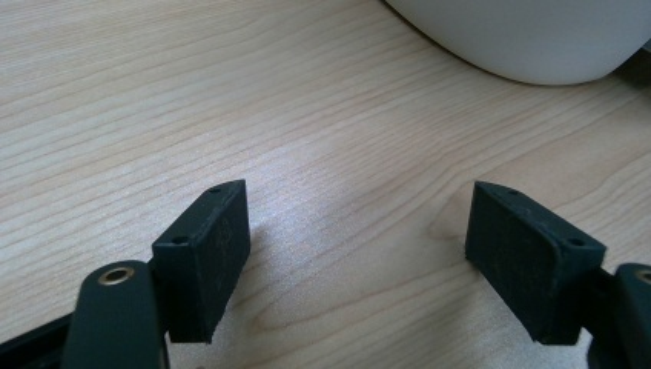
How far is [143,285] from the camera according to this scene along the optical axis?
0.198 feet

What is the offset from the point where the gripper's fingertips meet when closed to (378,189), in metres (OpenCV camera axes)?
(0.009, -0.006, 0.002)

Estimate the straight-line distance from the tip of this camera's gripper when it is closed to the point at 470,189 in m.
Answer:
0.04

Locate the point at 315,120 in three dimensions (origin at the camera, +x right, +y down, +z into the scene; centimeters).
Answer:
(-0.4, -2.5, 13.0)

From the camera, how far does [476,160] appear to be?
4.82 inches

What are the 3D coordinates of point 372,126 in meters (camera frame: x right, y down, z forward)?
(0.018, -0.023, 0.129)

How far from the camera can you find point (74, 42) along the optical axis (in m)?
0.15

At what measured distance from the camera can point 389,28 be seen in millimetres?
159

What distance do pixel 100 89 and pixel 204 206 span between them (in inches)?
3.89

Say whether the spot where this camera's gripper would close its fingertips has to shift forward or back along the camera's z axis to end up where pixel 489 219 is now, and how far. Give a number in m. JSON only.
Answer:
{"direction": "back", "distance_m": 0.033}

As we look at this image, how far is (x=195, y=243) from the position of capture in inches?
2.51

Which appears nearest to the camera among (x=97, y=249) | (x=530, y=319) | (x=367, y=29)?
(x=530, y=319)

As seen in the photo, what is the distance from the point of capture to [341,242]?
0.348ft

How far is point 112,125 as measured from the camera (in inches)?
5.02

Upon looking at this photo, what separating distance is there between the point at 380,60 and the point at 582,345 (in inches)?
4.80

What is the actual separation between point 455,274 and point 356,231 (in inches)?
1.28

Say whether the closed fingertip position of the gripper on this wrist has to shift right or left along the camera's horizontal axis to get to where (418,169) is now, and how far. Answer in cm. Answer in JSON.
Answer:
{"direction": "right", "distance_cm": 2.4}

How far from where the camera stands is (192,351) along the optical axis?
8.9cm

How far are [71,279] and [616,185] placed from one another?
183 mm

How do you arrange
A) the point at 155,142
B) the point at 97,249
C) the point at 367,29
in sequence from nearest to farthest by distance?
the point at 97,249
the point at 155,142
the point at 367,29

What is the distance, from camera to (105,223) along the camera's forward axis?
10.8 cm

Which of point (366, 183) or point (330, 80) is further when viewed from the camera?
point (330, 80)

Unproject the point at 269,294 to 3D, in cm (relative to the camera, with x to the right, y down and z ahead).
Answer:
(-1.7, 3.2, 9.8)

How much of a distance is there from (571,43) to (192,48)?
15.3 centimetres

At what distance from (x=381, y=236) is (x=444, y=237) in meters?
0.02

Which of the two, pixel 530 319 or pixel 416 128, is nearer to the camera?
pixel 530 319
